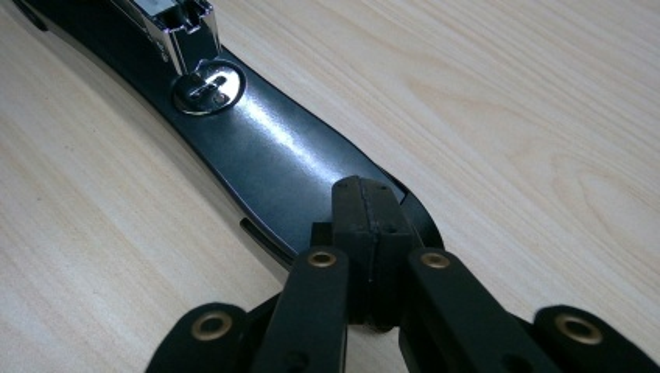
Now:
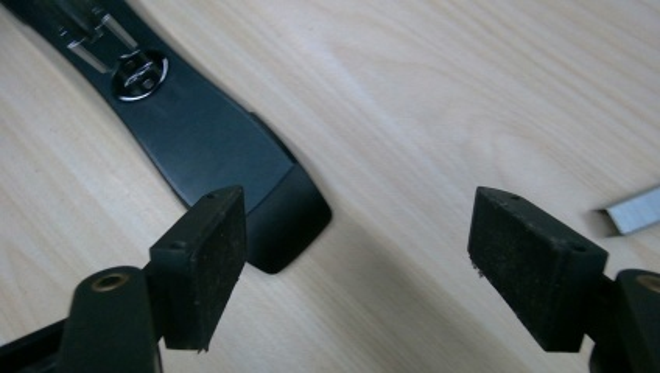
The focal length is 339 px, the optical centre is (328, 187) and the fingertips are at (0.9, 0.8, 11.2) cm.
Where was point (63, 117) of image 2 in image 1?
[85, 133]
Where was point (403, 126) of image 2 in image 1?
[491, 161]
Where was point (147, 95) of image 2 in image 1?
[216, 110]
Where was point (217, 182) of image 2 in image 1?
[316, 215]
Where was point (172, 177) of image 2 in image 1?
[254, 206]
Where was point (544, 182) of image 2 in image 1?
[638, 221]
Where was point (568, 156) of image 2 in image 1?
[650, 195]
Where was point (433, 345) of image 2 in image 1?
out of view
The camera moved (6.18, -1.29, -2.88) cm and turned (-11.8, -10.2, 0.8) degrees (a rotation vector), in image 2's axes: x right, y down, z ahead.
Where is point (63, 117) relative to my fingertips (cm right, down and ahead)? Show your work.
Match in image 1: (85, 133)
Lens distortion: small
Corrected for the turn = (85, 133) rotated by (11.8, 10.2, -0.8) degrees = (156, 70)
Disparity in x = 156 - 63 = 93 px
Pixels from centre = 156 - 328 = -172 px
Depth = (focal length * move right - pixels from centre * move ahead) / disparity = (339 * 6.18 - (-172) * (-2.88)) / 93 = (2095.02 - 495.36) / 93 = 1599.66 / 93 = 17.2 cm
Right of the camera: about -13.6 cm
Down from the camera: about -3.6 cm
Offset = (right, down, depth) - fingertips = (-13.6, -3.6, 17.2) - (0.9, 0.8, 11.2) = (-14.5, -4.4, 6.0) cm
Between the fingers? no
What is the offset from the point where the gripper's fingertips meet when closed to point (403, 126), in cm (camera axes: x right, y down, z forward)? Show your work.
Match in image 1: (491, 161)
Lens distortion: small
Corrected for the turn = (491, 161) rotated by (11.8, 10.2, -0.8) degrees = (582, 78)
Disparity in x = 582 - 403 = 179 px
Pixels from centre = 582 - 328 = 254 px
Depth = (focal length * move right - pixels from centre * move ahead) / disparity = (339 * 6.18 - 254 * (-2.88)) / 179 = (2095.02 - (-731.52)) / 179 = 2826.54 / 179 = 15.8 cm
Right of the camera = (x - centre x) * depth / focal length = (403 - 328) * 15.8 / 339 = 3.5 cm
Down from the camera = (y - centre y) * depth / focal length = (126 - 187) * 15.8 / 339 = -2.8 cm
Offset = (right, down, depth) - fingertips = (3.5, -2.8, 15.8) - (0.9, 0.8, 11.2) = (2.6, -3.6, 4.6) cm
Between the fingers? no
